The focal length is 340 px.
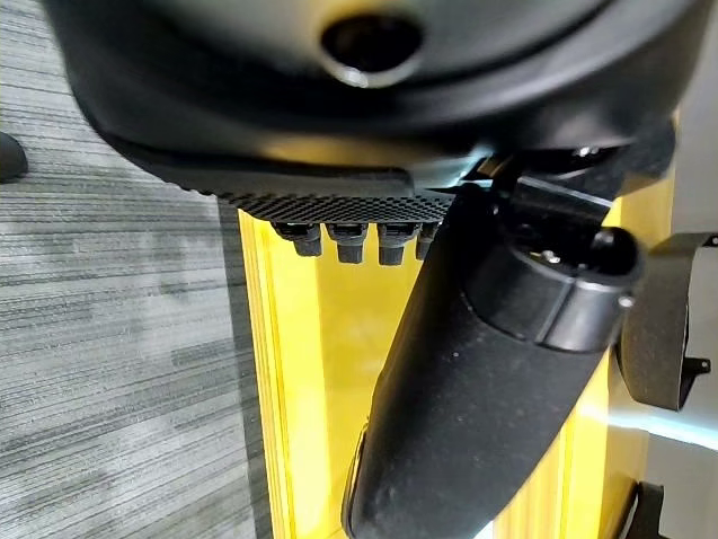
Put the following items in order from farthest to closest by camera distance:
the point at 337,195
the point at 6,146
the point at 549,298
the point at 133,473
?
the point at 133,473 > the point at 6,146 > the point at 337,195 > the point at 549,298

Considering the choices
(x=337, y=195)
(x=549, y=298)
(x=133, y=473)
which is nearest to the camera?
(x=549, y=298)

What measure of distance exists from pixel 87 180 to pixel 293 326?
13.93 inches

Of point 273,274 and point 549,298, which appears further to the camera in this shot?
point 273,274

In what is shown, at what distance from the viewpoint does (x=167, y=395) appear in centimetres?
57.7

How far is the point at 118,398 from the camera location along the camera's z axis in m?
0.53

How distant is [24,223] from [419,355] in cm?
60.4

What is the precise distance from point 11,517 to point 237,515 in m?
0.35

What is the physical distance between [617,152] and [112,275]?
2.041ft

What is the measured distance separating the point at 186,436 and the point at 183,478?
7.3 cm

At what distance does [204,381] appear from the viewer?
2.018ft

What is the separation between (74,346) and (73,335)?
0.02 meters

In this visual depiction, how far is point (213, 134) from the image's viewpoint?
5.2 cm

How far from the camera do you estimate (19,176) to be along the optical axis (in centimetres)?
45.9

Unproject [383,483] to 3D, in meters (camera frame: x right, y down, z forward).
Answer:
(0.005, 0.044, 0.069)

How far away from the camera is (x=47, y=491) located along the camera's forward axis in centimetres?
47.6

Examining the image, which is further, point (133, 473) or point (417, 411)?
point (133, 473)

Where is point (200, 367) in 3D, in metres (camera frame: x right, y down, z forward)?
(-0.280, 0.173, 0.610)

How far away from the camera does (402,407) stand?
6.4 cm

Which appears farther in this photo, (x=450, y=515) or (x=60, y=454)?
(x=60, y=454)

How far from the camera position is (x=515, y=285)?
51 mm

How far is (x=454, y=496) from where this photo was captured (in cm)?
6.7

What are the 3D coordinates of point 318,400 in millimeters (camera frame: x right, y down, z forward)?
(-63, 204, 524)
